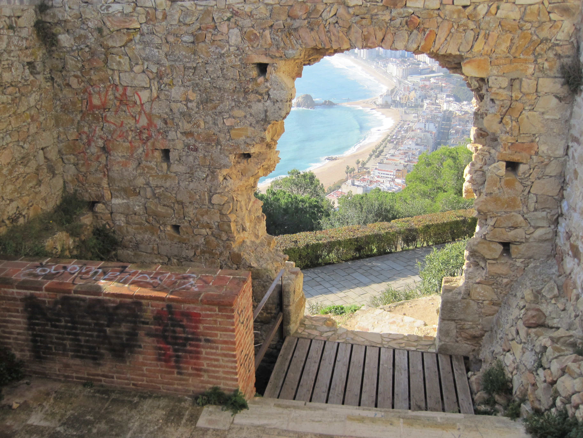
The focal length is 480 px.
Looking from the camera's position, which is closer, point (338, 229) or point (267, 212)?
point (338, 229)

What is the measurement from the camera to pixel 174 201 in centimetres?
539

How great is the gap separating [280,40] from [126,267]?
256 centimetres

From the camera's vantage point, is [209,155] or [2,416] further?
[209,155]

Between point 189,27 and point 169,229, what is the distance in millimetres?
2209

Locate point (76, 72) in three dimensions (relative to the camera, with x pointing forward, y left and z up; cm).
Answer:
(514, 231, 157)

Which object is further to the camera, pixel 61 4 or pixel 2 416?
pixel 61 4

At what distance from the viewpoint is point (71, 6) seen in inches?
194

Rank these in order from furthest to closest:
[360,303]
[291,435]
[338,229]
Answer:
[338,229]
[360,303]
[291,435]

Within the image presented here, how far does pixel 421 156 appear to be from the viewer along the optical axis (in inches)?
733

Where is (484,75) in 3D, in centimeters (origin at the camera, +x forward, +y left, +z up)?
(437, -176, 130)

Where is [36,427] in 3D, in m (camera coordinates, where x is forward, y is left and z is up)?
(3.52, 1.88, -1.53)

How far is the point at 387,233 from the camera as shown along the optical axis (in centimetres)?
1243

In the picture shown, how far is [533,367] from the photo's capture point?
4.00m

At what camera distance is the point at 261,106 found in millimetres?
4848

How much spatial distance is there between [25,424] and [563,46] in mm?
5305

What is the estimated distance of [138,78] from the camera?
5.02m

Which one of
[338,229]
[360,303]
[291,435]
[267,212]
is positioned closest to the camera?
[291,435]

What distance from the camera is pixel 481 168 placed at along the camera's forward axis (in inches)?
188

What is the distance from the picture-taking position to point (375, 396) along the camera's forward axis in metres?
4.81

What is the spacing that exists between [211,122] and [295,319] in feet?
8.43

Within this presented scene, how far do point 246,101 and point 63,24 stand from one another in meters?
2.09

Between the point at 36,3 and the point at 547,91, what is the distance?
5.05 metres
